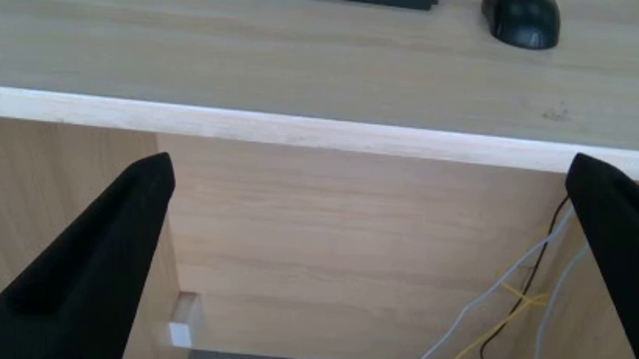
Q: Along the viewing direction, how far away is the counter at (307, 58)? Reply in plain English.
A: 32.3 cm from the camera.
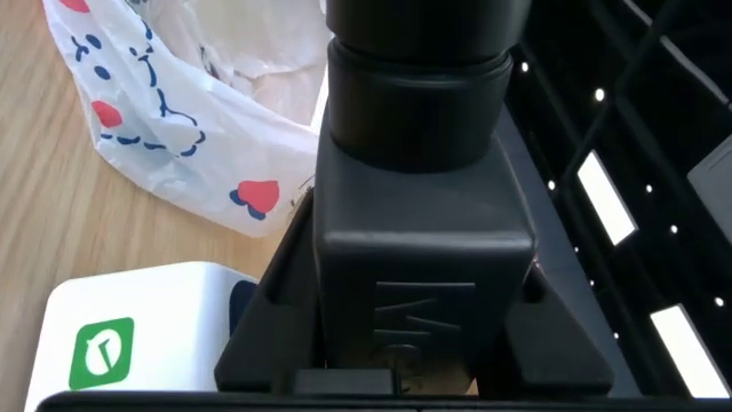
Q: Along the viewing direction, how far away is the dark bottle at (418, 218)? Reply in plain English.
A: 6.0 cm from the camera.
